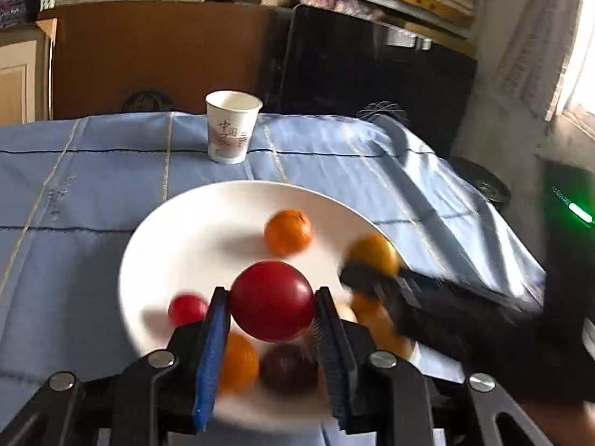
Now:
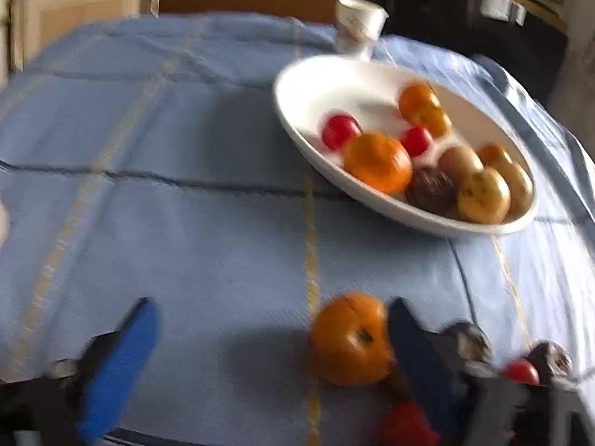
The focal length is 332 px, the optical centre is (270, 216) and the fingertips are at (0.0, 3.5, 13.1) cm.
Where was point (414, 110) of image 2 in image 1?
[280, 246]
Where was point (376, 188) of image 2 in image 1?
[225, 392]
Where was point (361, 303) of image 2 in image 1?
out of view
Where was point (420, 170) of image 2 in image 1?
[276, 353]
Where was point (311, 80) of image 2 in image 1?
[164, 231]
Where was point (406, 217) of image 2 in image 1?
[257, 426]
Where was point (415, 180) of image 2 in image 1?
[269, 367]
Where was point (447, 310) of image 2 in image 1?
out of view
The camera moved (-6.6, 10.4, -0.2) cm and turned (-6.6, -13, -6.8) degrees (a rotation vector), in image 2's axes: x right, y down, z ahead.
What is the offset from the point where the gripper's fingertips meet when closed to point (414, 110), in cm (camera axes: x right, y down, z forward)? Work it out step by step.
In image 1: (280, 246)
Lens distortion: too large to triangulate
Estimated depth ≈ 29.7 cm
Right of the camera ≈ 14.4 cm
Down from the camera ≈ -10.5 cm
Offset = (right, down, depth) - fingertips = (14.4, -10.5, 29.7) - (0.0, 3.5, 13.1) = (14.4, -14.0, 16.6) cm
Between the fingers? no
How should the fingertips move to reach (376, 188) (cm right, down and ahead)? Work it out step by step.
In image 1: (225, 392)
Lens distortion: too large to triangulate
Estimated depth ≈ 20.2 cm
Right of the camera ≈ 6.7 cm
Down from the camera ≈ -1.8 cm
Offset = (right, down, depth) - fingertips = (6.7, -1.8, 20.2) - (0.0, 3.5, 13.1) = (6.7, -5.3, 7.1) cm
Between the fingers? no
